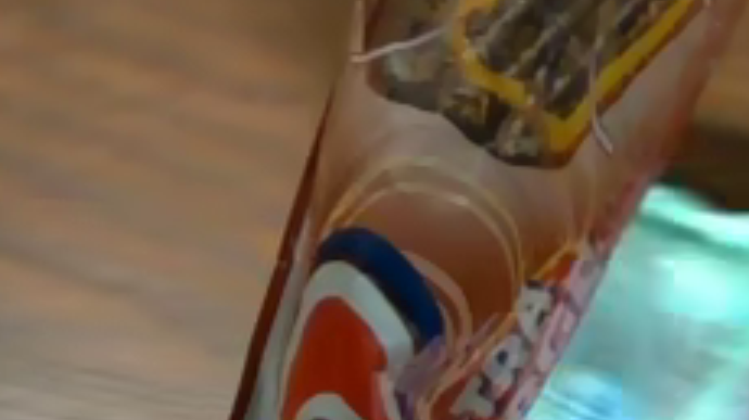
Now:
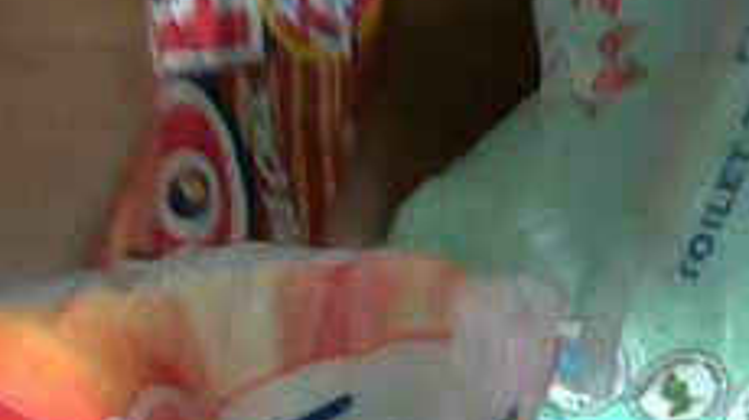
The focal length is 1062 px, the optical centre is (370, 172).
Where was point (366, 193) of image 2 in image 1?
out of view
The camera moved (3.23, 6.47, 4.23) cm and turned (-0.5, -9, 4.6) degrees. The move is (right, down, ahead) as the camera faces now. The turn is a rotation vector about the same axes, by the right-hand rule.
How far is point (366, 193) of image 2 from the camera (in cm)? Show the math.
Match in image 1: out of view, so can't triangulate
Depth by eye ≈ 18.3 cm
